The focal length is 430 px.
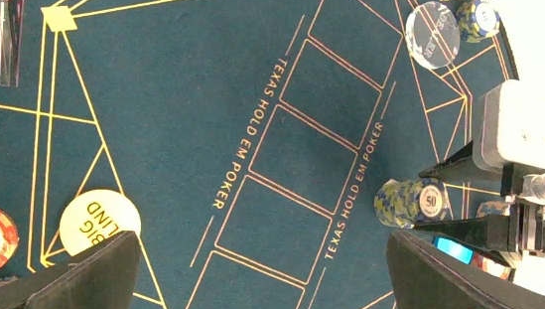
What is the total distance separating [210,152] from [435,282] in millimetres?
234

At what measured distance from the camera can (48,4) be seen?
278 millimetres

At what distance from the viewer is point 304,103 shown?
35.8cm

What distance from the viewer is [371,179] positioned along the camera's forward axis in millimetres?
384

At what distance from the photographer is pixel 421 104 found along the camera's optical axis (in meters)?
0.416

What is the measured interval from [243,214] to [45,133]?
5.81 inches

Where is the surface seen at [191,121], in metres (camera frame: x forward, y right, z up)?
(0.314, -0.060, 0.023)

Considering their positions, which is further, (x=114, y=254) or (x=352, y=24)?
(x=352, y=24)

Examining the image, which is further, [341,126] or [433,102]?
[433,102]

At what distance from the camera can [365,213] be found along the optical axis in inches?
14.94

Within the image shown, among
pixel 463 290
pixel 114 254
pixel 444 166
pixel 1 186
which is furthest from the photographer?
pixel 444 166

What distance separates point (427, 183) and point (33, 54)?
0.303m

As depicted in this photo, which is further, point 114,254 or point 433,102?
point 433,102

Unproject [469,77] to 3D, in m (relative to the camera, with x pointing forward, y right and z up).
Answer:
(0.448, 0.204, 0.080)

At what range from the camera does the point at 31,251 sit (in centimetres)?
26.3

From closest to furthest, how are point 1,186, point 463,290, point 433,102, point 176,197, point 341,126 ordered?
point 463,290 → point 1,186 → point 176,197 → point 341,126 → point 433,102

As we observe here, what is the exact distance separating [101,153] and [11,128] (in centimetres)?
5.5

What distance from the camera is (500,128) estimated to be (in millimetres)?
199

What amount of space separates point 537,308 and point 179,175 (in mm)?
259

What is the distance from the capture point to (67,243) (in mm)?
268

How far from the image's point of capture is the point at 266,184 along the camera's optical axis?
1.109 ft

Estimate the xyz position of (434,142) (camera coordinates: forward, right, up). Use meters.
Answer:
(0.421, 0.159, 0.011)

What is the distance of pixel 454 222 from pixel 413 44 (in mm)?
183
